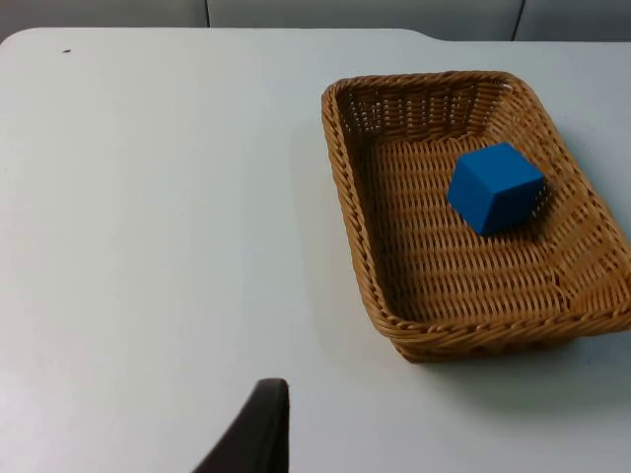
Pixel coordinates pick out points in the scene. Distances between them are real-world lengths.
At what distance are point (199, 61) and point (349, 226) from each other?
359 millimetres

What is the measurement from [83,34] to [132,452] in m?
0.541

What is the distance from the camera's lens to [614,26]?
81.8 cm

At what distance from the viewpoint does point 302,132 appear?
626 millimetres

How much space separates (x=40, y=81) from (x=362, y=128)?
36.2cm

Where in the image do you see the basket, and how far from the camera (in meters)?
(345, 198), 0.475 meters

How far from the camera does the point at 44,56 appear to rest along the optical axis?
70.3cm

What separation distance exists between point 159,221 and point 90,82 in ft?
0.772

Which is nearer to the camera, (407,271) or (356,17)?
(407,271)

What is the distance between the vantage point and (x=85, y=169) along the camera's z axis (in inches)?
22.73

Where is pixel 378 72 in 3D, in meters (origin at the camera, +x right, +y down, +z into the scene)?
(0.068, -0.203, 0.703)

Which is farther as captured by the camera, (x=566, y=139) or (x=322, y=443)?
(x=566, y=139)

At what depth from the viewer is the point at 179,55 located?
71.3cm

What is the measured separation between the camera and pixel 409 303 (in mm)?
474

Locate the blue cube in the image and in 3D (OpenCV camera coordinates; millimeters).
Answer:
[495,187], at (141, -48, 485)

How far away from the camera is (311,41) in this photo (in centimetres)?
74.2

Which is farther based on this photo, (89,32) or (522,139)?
(89,32)

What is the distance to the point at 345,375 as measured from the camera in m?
0.442

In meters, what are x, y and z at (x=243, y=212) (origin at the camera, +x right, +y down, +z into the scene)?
(-0.069, -0.032, 0.547)
